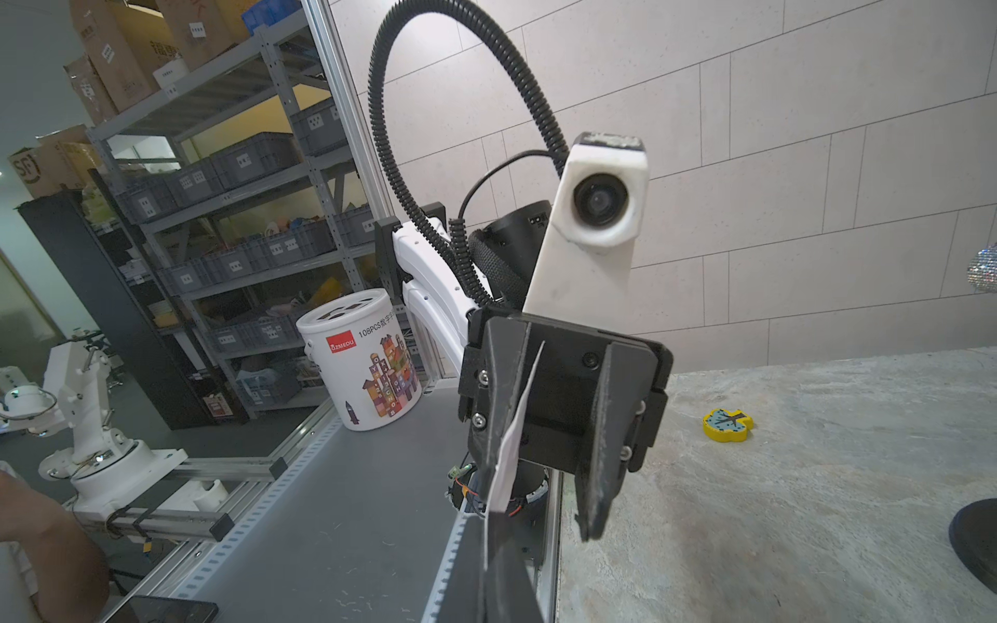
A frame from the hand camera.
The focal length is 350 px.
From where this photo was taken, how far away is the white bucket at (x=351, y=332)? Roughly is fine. 63 centimeters
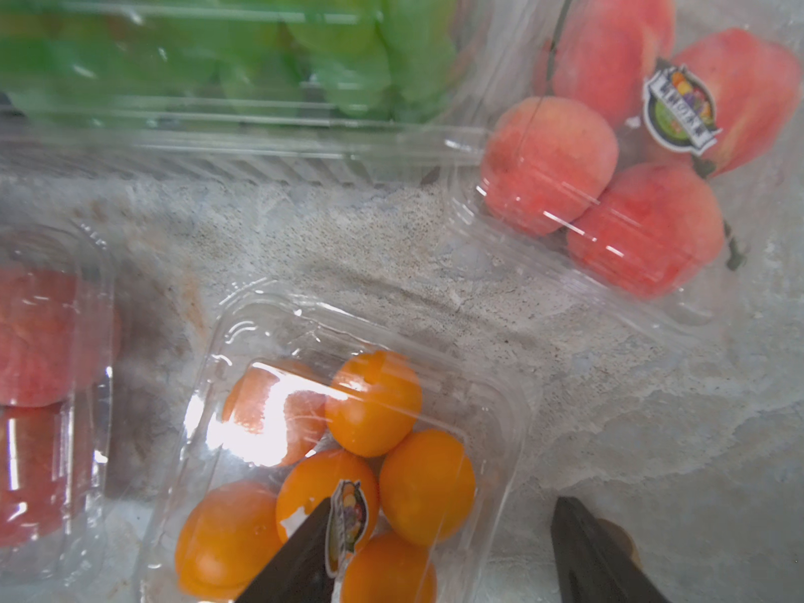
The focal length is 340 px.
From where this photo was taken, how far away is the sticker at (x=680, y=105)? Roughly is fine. 10 centimeters
